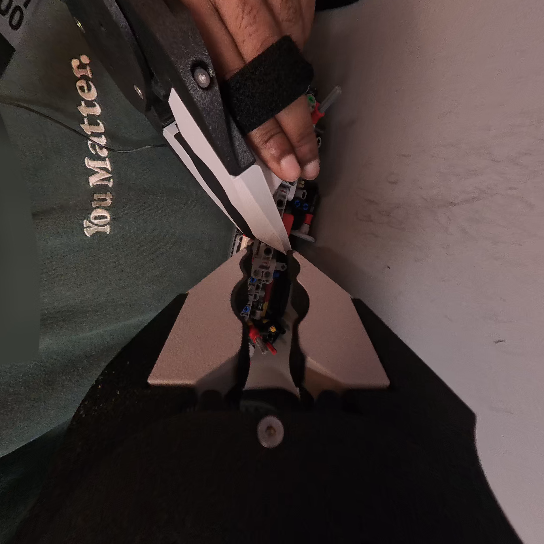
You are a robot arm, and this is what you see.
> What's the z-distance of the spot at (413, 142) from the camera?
5.2 inches.
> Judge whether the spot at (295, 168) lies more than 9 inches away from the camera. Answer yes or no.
No.
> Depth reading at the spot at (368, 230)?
6.0 inches.
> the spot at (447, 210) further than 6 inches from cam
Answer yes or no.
No.
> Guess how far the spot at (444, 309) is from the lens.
4.5 inches.
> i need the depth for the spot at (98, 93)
6.1 inches.
